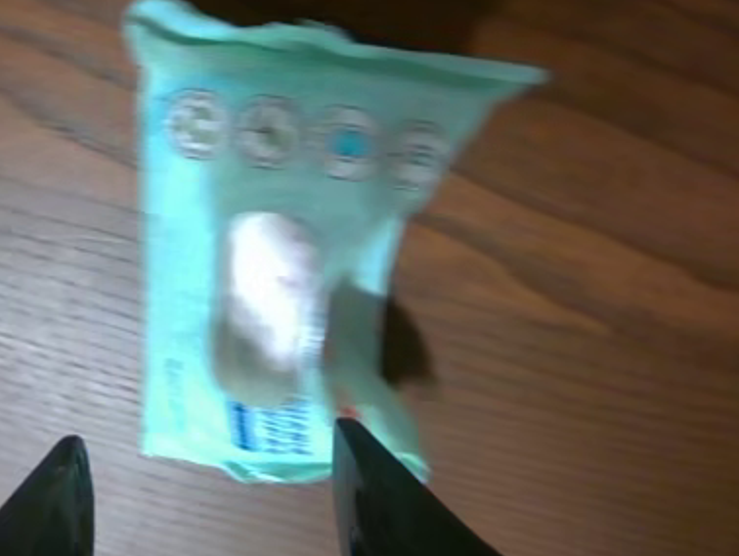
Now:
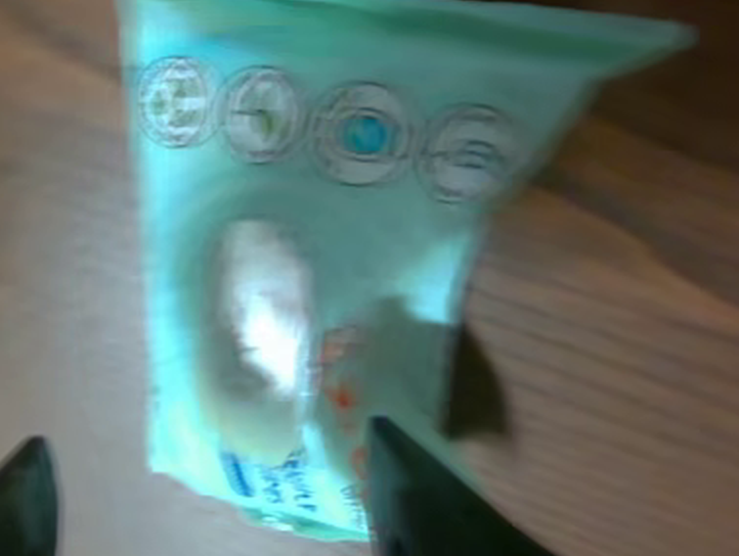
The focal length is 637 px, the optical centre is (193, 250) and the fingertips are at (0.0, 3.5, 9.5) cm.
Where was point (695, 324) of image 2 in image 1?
[540, 321]
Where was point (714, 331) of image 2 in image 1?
[551, 325]
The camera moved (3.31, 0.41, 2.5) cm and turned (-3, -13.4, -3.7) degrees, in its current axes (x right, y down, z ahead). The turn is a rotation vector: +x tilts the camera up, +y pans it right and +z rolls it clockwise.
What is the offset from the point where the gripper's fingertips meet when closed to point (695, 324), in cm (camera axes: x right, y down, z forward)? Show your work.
Match in image 1: (540, 321)
Lens distortion: small
Corrected for the turn = (540, 321) rotated by (3, 13.4, 3.7) degrees = (757, 328)
Shift in x = 757 − 695 = 62 px
Pixels from centre = 757 − 193 = 564 px
Depth = (focal length × move right − pixels from centre × move ahead) ÷ shift = (637 × 3.31 − 564 × 2.5) ÷ 62 = (2108.47 − 1410) ÷ 62 = 698.47 ÷ 62 = 11.3 cm
Right of the camera = (x − centre x) × depth ÷ focal length = (695 − 193) × 11.3 ÷ 637 = 8.9 cm
Down from the camera = (y − centre y) × depth ÷ focal length = (324 − 250) × 11.3 ÷ 637 = 1.3 cm
Offset = (right, down, depth) − fingertips = (8.9, 1.3, 11.3) − (0.0, 3.5, 9.5) = (8.9, -2.2, 1.8) cm
If I closed now, would that point be between the fingertips? no
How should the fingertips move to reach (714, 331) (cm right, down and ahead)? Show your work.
Match in image 1: (551, 325)
Lens distortion: small
Corrected for the turn = (551, 325) rotated by (3, 13.4, 3.7) degrees = (772, 334)
Shift in x = 772 − 714 = 58 px
Pixels from centre = 772 − 193 = 579 px
Depth = (focal length × move right − pixels from centre × move ahead) ÷ shift = (637 × 3.31 − 579 × 2.5) ÷ 58 = (2108.47 − 1447.5) ÷ 58 = 660.97 ÷ 58 = 11.4 cm
Right of the camera ≈ 9.5 cm
Down from the camera ≈ 1.5 cm
Offset = (right, down, depth) − fingertips = (9.5, 1.5, 11.4) − (0.0, 3.5, 9.5) = (9.5, -2.0, 1.9) cm
If I closed now, would that point be between the fingertips? no
